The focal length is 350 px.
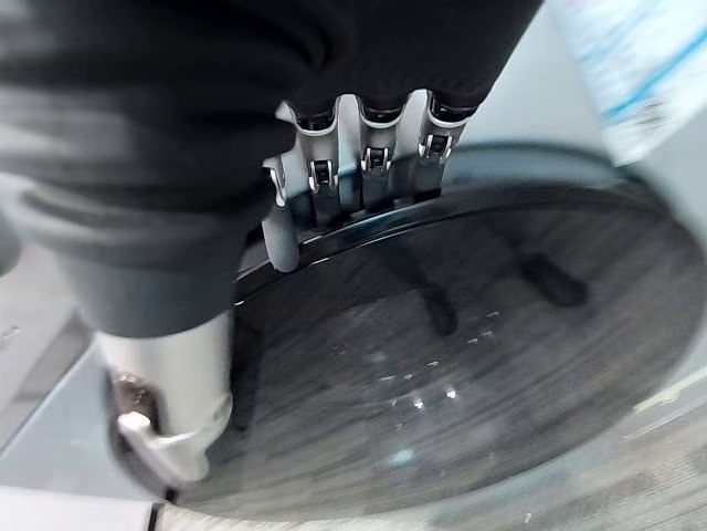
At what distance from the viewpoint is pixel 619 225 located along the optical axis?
13.8cm

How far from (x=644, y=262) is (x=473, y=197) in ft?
0.323

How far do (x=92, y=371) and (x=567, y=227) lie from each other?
21.0 centimetres

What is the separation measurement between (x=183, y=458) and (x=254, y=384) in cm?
6.2

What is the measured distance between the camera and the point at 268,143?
2.28 inches

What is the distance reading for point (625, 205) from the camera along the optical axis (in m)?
0.132

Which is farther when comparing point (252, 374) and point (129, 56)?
point (252, 374)

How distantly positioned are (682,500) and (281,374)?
68.7 cm

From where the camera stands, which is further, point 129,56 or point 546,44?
point 546,44

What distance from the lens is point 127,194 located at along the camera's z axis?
0.046 metres

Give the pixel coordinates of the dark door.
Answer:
(474, 355)

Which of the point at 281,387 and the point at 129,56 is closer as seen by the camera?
the point at 129,56

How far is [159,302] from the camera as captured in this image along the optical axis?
2.47 inches

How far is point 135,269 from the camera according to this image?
0.055 meters

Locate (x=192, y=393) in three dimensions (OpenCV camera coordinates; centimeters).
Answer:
(-3.5, 2.7, 8.5)

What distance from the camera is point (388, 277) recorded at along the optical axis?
13.0 cm

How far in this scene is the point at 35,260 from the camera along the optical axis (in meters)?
0.142

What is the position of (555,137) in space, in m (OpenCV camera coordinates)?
(0.075, -0.049, 0.119)
